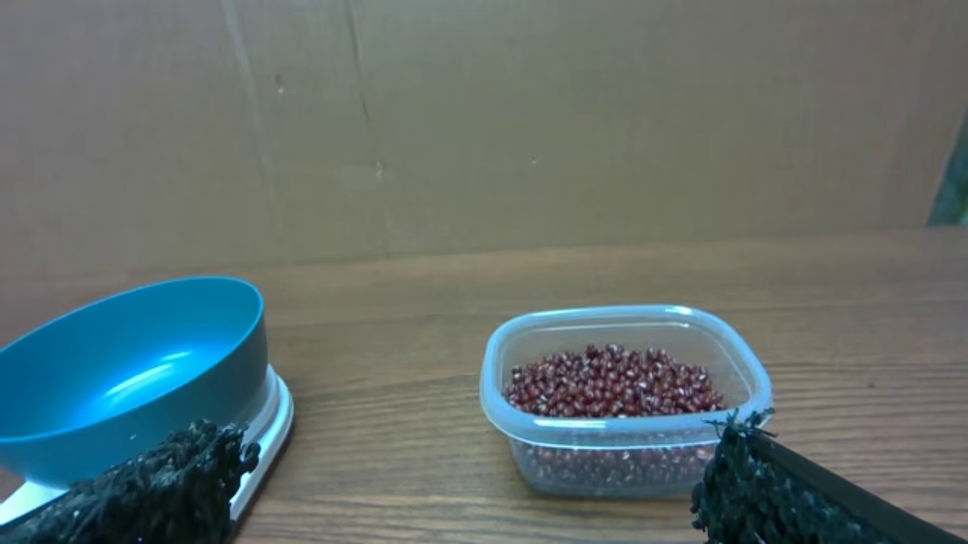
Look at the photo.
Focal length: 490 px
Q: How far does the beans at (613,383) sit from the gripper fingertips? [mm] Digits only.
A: 231
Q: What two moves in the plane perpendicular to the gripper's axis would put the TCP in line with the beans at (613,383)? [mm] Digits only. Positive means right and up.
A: 82, -121
